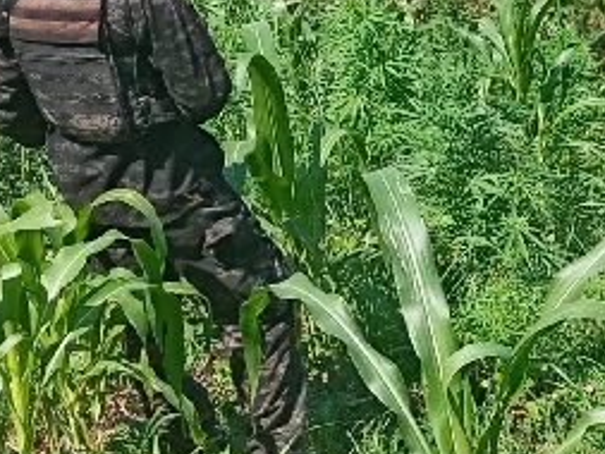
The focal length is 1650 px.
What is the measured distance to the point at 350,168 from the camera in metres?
5.61

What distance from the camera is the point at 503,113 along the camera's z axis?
5980 millimetres

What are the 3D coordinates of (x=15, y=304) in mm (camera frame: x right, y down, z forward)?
(-616, 168, 3642)

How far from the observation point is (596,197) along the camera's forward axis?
570 centimetres

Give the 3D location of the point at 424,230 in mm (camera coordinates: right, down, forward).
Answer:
(247, 7, 3344)

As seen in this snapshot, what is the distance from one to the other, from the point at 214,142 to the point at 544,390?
48.2 inches

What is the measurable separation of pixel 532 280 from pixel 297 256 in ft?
2.50

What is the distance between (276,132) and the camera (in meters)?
4.62

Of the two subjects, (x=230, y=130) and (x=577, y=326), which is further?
(x=230, y=130)

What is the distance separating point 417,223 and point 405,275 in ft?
0.39

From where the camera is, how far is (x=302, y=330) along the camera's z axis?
5002mm

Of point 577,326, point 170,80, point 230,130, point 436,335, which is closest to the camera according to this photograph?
point 436,335

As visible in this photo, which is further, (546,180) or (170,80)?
(546,180)

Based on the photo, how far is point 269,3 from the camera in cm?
708

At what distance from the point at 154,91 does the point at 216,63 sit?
172 mm

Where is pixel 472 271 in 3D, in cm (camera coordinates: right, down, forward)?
(54, 14, 520)

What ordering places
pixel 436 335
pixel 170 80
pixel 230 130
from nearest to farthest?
pixel 436 335 → pixel 170 80 → pixel 230 130

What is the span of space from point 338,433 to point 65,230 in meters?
1.03

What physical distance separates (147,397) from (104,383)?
1.13 feet

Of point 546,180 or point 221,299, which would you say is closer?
point 221,299

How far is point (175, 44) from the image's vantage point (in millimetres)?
4019

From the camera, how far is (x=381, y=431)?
4.35 metres

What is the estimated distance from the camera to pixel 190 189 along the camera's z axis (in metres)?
4.11
